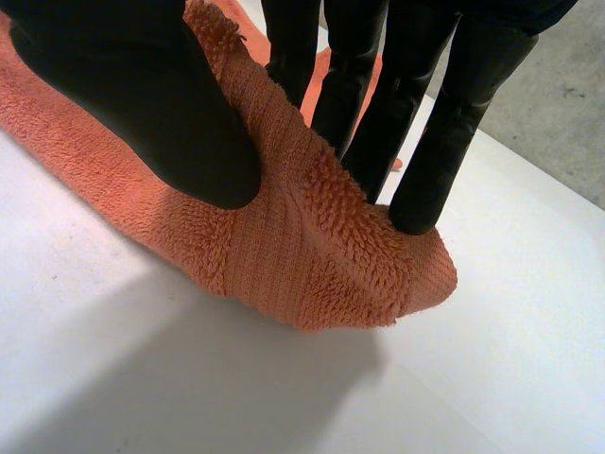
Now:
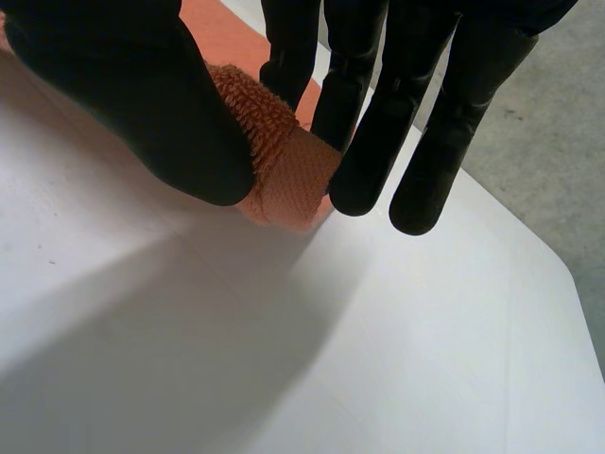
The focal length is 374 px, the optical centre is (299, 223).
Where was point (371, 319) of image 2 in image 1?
[472, 323]
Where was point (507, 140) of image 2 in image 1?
[569, 120]
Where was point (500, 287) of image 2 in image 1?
[593, 277]
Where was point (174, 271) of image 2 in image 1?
hidden
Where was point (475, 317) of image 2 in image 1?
[575, 312]
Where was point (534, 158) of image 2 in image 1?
[603, 135]
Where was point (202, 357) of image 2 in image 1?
[322, 378]
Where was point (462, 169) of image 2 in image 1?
[521, 157]
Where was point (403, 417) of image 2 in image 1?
[528, 428]
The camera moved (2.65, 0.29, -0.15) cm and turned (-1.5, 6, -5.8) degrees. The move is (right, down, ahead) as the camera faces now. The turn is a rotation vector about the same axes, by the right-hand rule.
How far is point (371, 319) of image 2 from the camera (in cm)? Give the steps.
Match in image 1: (472, 323)
Lens distortion: small
Corrected for the turn = (472, 323) rotated by (1.5, -6, 5.8) degrees = (416, 323)
Disparity in x = 416 − 371 = 45 px
Pixels from centre = 416 − 299 = 117 px
Depth = (focal length × move right − pixels from centre × move ahead) ÷ disparity = (374 × 2.65 − 117 × (-0.15)) ÷ 45 = (991.1 − (-17.55)) ÷ 45 = 1008.65 ÷ 45 = 22.4 cm
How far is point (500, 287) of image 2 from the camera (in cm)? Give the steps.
Match in image 1: (593, 277)
Lens distortion: small
Corrected for the turn = (593, 277) rotated by (1.5, -6, 5.8) degrees = (528, 289)
Disparity in x = 528 − 500 = 28 px
Pixels from centre = 528 − 299 = 229 px
Depth = (focal length × move right − pixels from centre × move ahead) ÷ disparity = (374 × 2.65 − 229 × (-0.15)) ÷ 28 = (991.1 − (-34.35)) ÷ 28 = 1025.45 ÷ 28 = 36.6 cm
